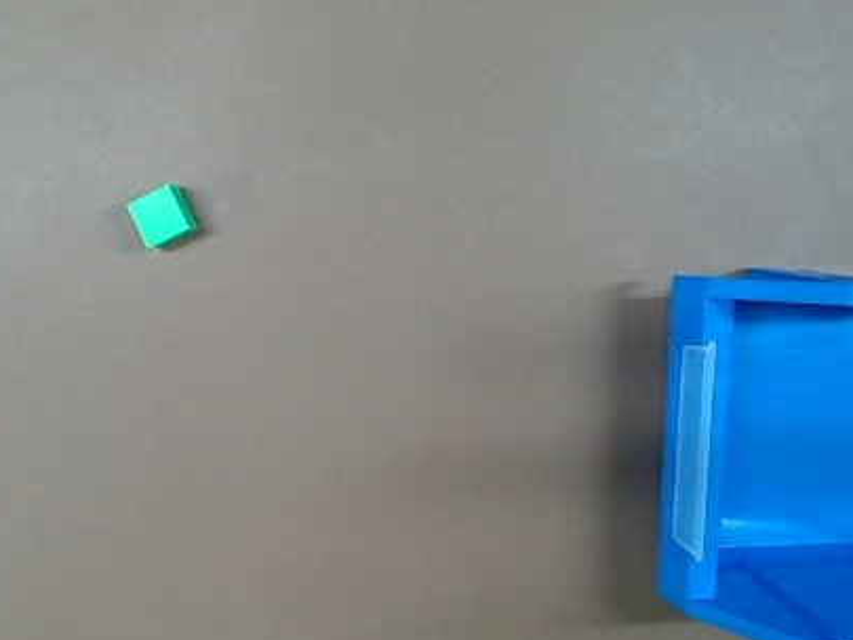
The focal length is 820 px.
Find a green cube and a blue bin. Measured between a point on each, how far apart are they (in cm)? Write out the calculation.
Green cube: at (161, 215), depth: about 57.4 cm
Blue bin: at (826, 495), depth: about 63.2 cm
Gap in the image plane: about 54.6 cm
Depth gap = 63.2 - 57.4 = 5.8 cm
Total distance = sqrt(gap in the image plane^2 + depth gap^2) = sqrt(54.6^2 + 5.8^2) = 54.9 cm
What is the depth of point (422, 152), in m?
0.592
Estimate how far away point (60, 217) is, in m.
0.609
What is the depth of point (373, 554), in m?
0.657
